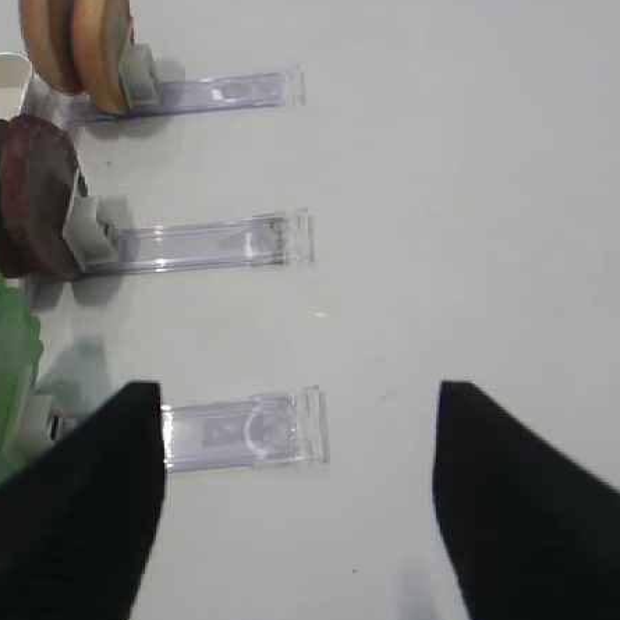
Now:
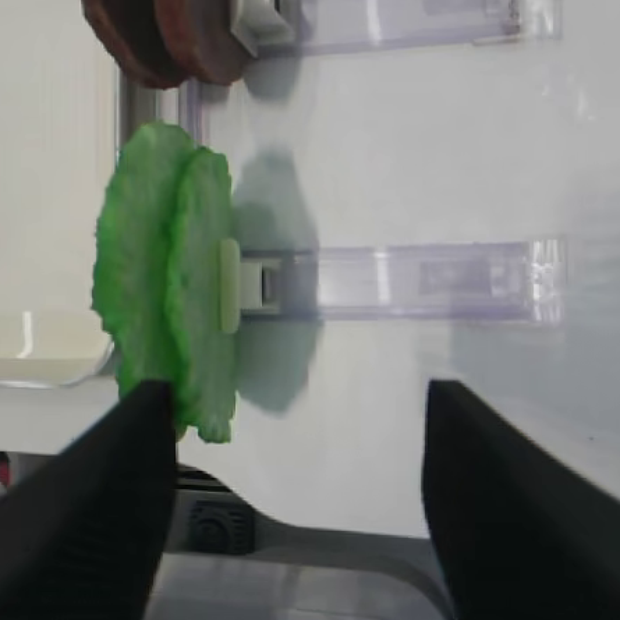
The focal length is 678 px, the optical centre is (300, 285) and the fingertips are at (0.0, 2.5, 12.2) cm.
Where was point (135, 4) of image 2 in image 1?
out of view
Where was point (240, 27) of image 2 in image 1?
[70, 235]
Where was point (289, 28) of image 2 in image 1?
[113, 251]
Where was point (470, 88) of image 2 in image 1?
[249, 293]
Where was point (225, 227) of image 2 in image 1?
[24, 357]
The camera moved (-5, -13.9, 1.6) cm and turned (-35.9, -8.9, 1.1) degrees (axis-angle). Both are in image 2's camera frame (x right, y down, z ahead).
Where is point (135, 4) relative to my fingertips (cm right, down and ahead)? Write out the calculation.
In image 1: out of view, so can't triangulate
Estimated depth ≈ 26.9 cm
Right of the camera ≈ -6.5 cm
Down from the camera ≈ -11.0 cm
From the fingertips = (right, down, depth) - fingertips = (-6.5, -11.0, 26.9) - (0.0, 2.5, 12.2) = (-6.5, -13.5, 14.7) cm
Between the fingers? no
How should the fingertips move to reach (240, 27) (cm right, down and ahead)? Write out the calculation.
In image 1: (70, 235)
Lens distortion: small
Corrected for the turn = (70, 235) rotated by (35.9, 8.9, -1.1) degrees = (131, -265)
Shift in y = -265 - 27 = -292 px
Pixels from centre = -265 - 285 = -550 px
Depth = (focal length × move down - pixels from centre × move ahead) / shift = (678 × (-13.9) - (-550) × 1.6) / (-292) = (-9424.2 - (-880)) / (-292) = -8544.2 / (-292) = 29.3 cm
Right of the camera = (x - centre x) × depth / focal length = (240 - 300) × 29.3 / 678 = -2.6 cm
Down from the camera = (y - centre y) × depth / focal length = (27 - 285) × 29.3 / 678 = -11.1 cm
From the fingertips = (right, down, depth) - fingertips = (-2.6, -11.1, 29.3) - (0.0, 2.5, 12.2) = (-2.6, -13.6, 17.1) cm
Between the fingers? no
